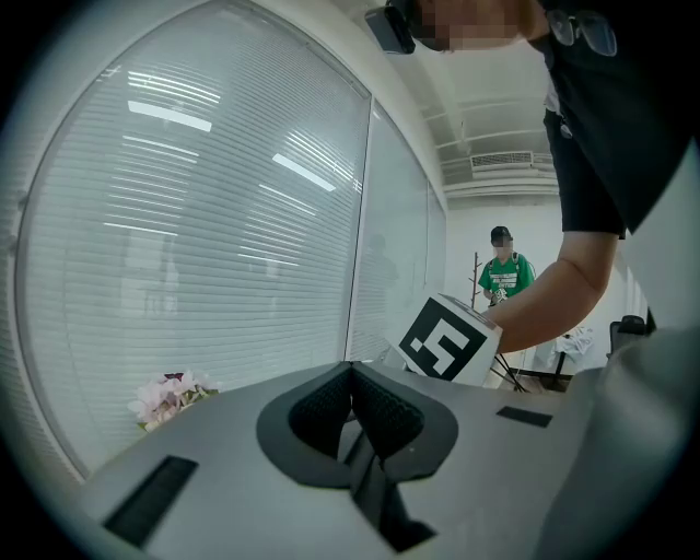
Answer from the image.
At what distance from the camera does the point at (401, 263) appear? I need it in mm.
About 1124 mm.
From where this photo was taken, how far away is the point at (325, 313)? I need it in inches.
About 26.1 in.
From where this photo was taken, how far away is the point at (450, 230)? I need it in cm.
About 242.2 cm.
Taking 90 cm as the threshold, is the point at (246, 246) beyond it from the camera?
No.
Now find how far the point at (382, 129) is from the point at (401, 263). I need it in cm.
About 94.4 cm.
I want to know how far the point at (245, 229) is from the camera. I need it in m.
About 0.407 m.
